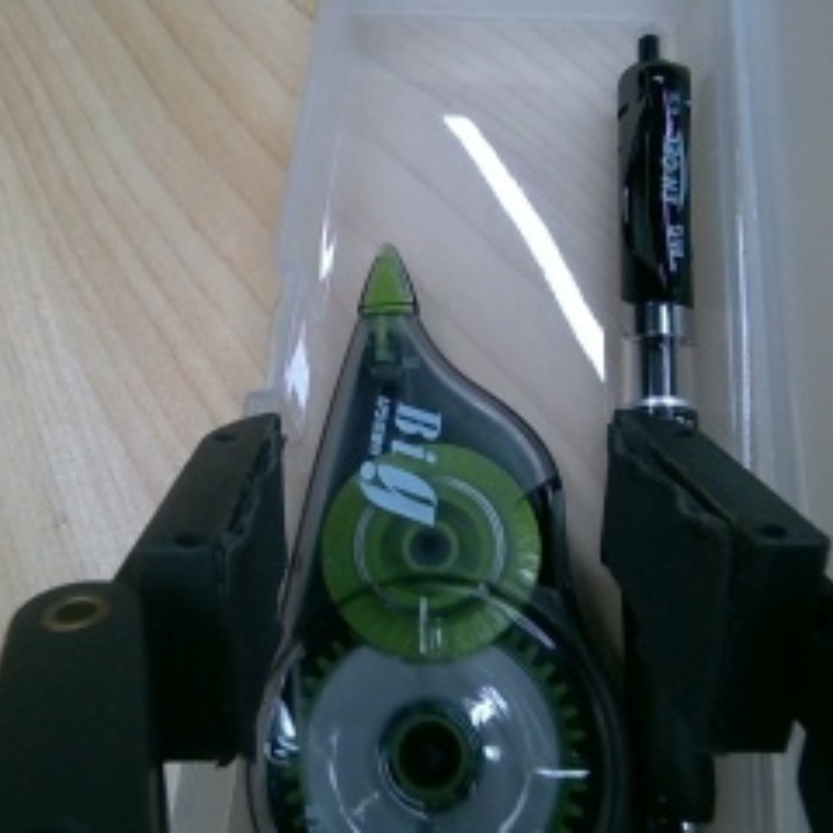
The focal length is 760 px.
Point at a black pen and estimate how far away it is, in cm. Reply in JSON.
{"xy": [654, 109], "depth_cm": 13.0}
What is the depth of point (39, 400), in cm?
13.5
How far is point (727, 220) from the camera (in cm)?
13.8
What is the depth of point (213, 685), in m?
0.07
